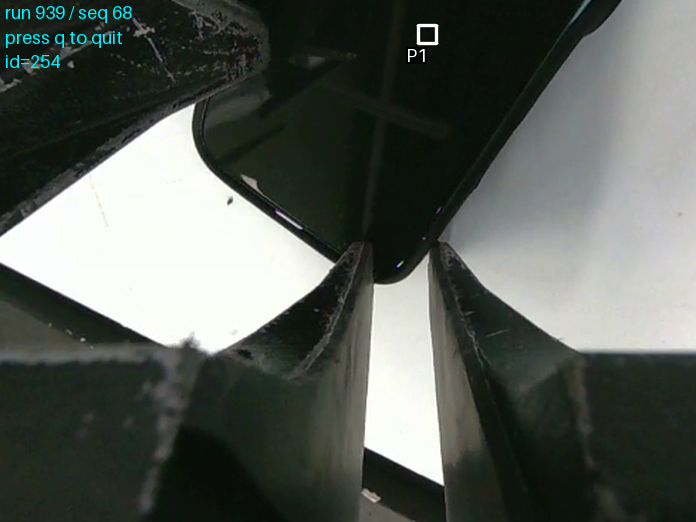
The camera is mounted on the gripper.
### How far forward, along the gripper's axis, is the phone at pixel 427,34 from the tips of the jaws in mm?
22 mm

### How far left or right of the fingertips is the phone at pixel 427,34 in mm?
right: 5 mm

